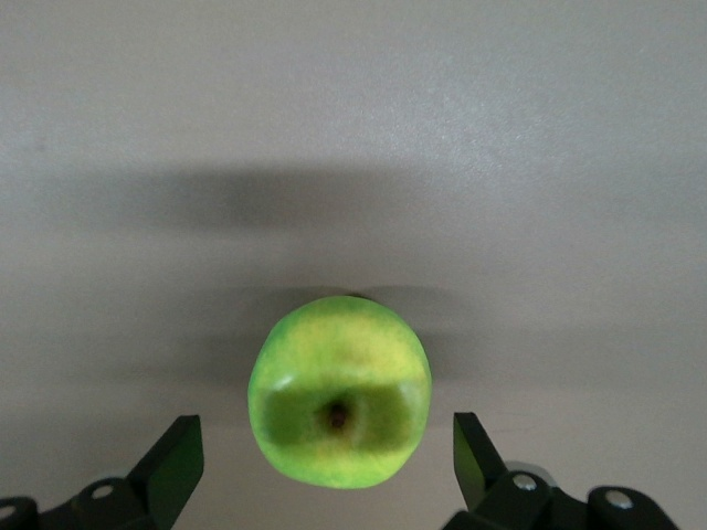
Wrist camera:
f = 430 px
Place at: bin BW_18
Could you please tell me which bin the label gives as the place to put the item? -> The label gives bin BW_18.
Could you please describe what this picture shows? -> A green apple rests on a plain grey surface between the two black fingers of a gripper, with soft shadows behind it.
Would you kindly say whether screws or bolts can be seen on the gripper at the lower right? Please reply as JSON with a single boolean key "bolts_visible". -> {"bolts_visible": true}
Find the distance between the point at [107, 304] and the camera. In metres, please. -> 0.225 metres
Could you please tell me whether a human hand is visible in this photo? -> No, there isn't one.
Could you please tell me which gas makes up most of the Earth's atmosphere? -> Nitrogen makes up most of the Earth's atmosphere.
